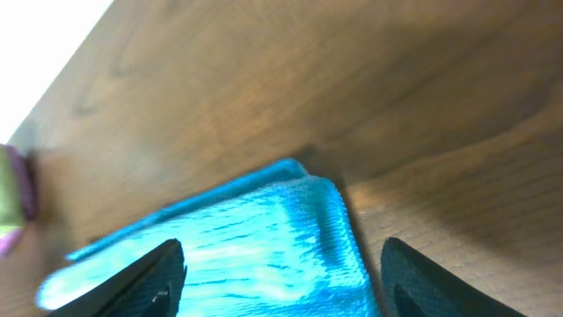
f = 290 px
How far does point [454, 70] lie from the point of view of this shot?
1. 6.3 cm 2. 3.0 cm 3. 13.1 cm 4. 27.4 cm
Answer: 3
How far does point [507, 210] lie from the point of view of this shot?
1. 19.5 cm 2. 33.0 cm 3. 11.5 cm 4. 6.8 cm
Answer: 3
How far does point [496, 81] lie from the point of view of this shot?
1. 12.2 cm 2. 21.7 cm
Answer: 1
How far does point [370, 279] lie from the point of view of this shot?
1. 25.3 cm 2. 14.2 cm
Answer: 2
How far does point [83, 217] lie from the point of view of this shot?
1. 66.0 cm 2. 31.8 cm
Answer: 2
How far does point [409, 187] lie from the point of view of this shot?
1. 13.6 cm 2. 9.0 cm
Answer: 1
